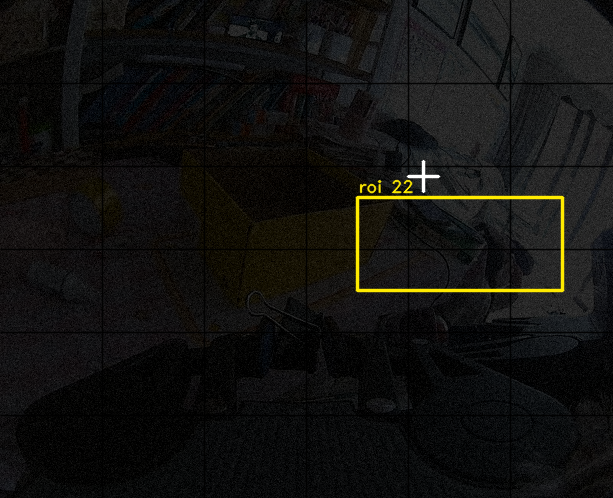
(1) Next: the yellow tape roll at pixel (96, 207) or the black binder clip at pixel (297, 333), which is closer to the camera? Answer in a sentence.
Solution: I'd say the black binder clip.
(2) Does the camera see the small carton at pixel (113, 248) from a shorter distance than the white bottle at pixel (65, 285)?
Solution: no
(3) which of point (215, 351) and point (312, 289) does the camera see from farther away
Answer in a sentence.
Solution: I'd go with point (312, 289).
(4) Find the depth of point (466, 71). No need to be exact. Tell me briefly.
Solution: Maybe 1528 mm.
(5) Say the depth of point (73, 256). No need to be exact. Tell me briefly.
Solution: 311 mm, roughly.
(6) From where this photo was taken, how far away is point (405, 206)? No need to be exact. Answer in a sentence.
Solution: The camera is 608 mm from point (405, 206).
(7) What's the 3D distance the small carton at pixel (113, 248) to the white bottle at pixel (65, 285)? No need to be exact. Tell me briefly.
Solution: Around 97 mm, point to point.
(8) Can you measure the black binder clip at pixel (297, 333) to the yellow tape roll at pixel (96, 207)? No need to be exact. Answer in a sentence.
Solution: I'd say 333 mm.
